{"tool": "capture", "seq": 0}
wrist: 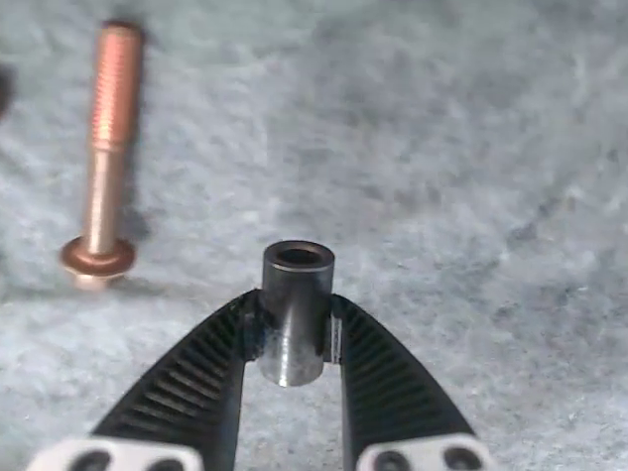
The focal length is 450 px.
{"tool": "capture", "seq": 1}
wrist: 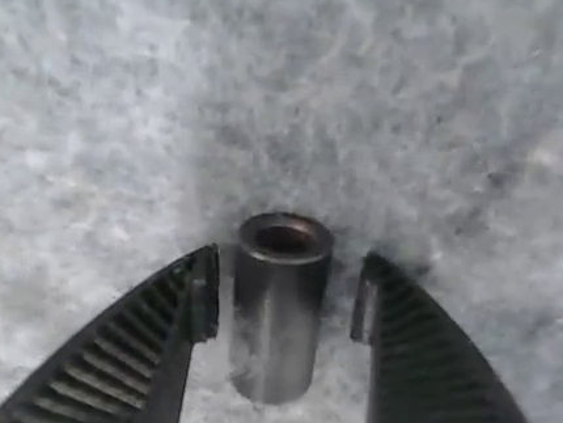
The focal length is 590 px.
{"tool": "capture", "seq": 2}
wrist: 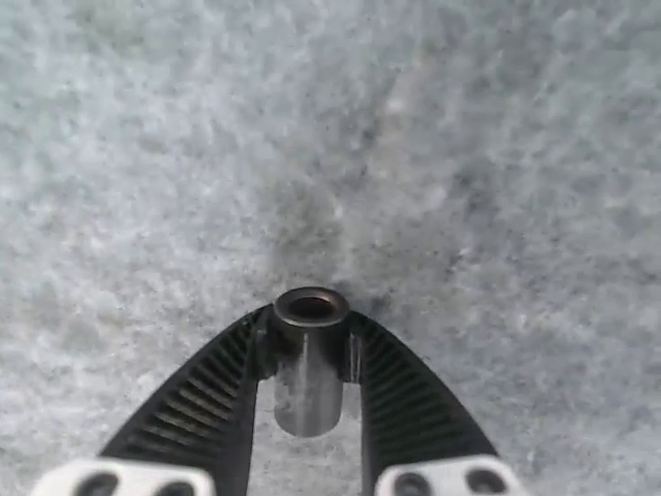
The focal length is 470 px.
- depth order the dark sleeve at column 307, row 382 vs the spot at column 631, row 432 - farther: the spot at column 631, row 432
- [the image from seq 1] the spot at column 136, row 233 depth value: 123 mm
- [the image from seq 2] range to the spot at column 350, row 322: 116 mm
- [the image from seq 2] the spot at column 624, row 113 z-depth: 104 mm
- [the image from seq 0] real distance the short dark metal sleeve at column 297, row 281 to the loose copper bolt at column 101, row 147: 66 mm
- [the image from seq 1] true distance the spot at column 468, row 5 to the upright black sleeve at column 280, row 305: 62 mm
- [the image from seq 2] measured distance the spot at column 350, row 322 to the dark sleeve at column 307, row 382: 18 mm
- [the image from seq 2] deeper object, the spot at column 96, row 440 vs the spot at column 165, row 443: the spot at column 96, row 440
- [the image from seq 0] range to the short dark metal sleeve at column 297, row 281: 108 mm
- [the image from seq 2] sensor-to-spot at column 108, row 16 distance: 101 mm
